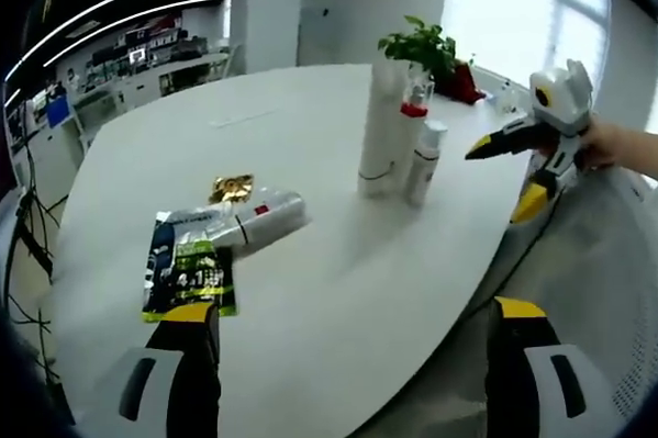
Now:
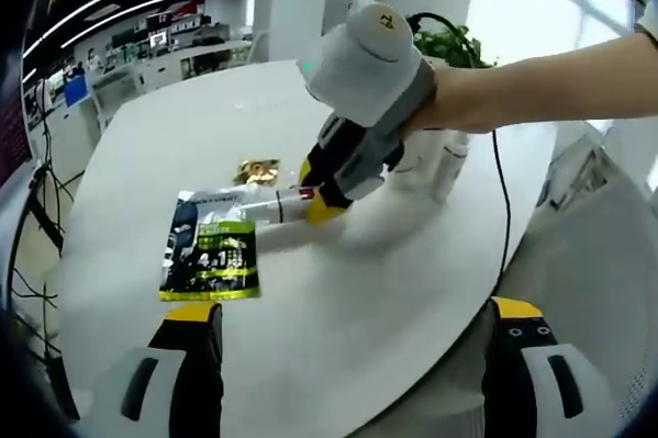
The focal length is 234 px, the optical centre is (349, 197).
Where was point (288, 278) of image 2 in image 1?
[263, 294]
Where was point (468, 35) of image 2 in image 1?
[442, 34]
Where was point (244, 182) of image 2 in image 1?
[219, 200]
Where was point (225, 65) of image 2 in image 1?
[204, 79]
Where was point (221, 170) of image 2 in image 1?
[196, 189]
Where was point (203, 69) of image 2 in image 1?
[182, 85]
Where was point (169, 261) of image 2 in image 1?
[150, 283]
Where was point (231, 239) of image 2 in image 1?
[207, 259]
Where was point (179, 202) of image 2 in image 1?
[157, 223]
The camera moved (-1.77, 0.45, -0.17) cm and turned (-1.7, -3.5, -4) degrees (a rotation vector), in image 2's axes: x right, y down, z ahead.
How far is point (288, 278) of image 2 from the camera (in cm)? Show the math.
In image 1: (263, 294)
Lens distortion: too large to triangulate
Estimated depth ≈ 21.6 cm
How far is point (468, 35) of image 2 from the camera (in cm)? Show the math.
In image 1: (442, 34)
Lens distortion: too large to triangulate
Estimated depth ≈ 177.4 cm
